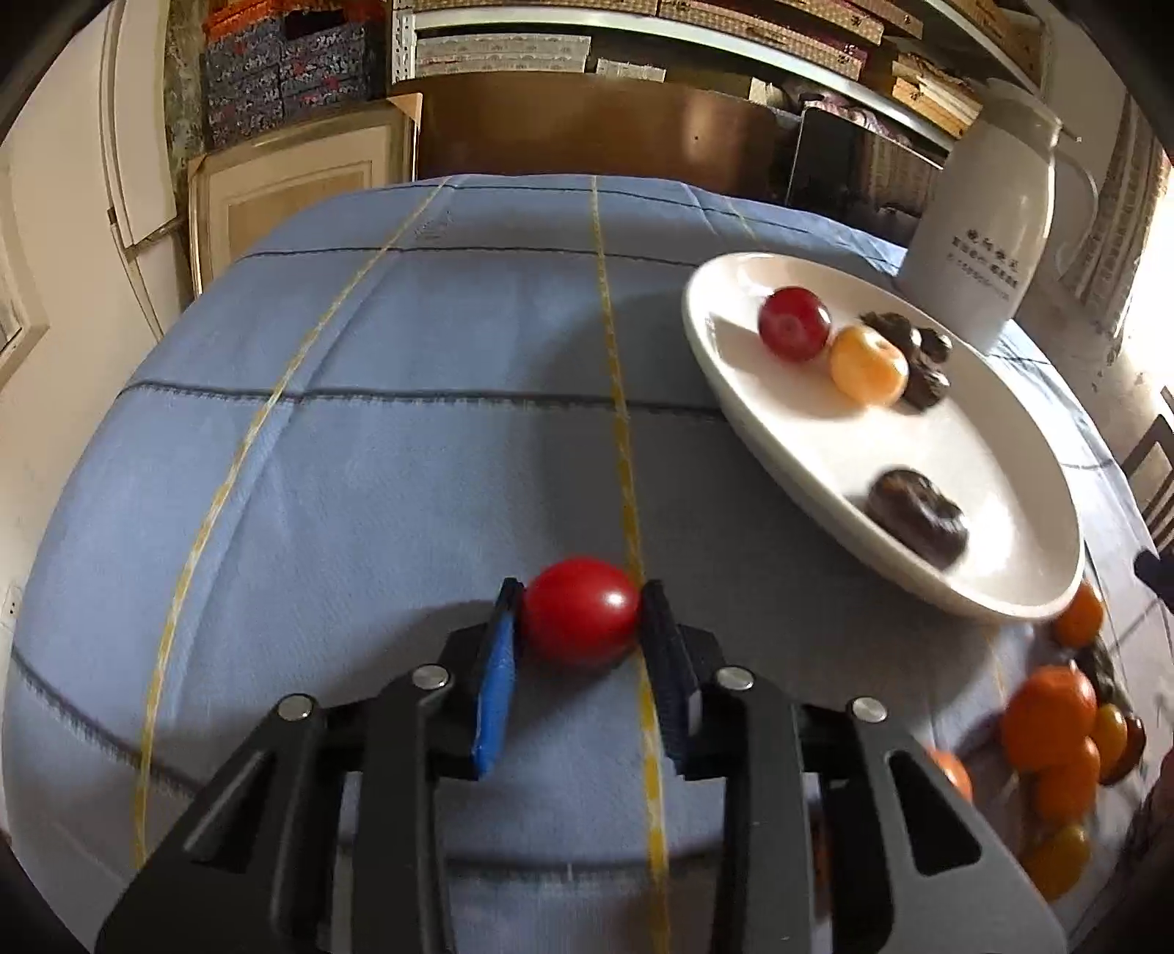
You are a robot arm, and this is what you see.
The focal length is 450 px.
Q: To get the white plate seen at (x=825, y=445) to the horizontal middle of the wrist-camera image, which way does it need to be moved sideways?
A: left
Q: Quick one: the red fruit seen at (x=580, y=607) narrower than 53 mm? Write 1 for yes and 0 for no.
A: 1
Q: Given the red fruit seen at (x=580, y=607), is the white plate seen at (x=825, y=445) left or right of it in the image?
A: right
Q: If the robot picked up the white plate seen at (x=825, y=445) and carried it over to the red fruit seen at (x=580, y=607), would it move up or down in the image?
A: down
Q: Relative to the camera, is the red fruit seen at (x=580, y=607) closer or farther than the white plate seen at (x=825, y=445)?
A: closer
